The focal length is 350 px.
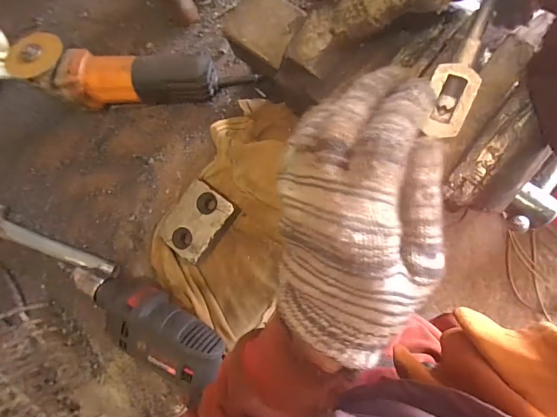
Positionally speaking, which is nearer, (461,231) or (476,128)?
(476,128)

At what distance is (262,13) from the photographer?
36.8cm

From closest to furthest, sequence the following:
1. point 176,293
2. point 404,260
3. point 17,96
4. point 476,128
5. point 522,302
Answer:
1. point 404,260
2. point 476,128
3. point 176,293
4. point 17,96
5. point 522,302

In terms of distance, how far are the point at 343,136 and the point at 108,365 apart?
1.647 ft

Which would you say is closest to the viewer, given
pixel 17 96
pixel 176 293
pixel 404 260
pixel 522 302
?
pixel 404 260

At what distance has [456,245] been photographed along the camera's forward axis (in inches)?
48.31

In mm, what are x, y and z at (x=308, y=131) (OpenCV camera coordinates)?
(18, -46, 211)

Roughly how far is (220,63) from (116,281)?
341mm

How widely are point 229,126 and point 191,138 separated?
7.0 centimetres

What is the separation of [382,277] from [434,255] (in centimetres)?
3.6

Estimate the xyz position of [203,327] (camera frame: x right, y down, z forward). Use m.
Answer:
(-0.095, 0.152, 0.445)

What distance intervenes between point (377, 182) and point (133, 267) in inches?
17.77

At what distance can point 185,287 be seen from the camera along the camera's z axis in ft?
1.592

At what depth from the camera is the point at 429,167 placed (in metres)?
0.182

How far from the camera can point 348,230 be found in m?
0.171

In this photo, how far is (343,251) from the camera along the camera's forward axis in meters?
0.174

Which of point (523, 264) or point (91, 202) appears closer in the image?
point (91, 202)

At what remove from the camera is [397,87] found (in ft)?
0.661

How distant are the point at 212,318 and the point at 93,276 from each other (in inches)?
6.78

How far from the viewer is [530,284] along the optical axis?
3.786 ft

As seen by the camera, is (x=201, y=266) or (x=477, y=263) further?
(x=477, y=263)

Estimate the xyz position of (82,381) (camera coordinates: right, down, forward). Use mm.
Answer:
(-281, 250, 498)

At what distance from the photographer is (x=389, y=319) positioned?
0.190 m
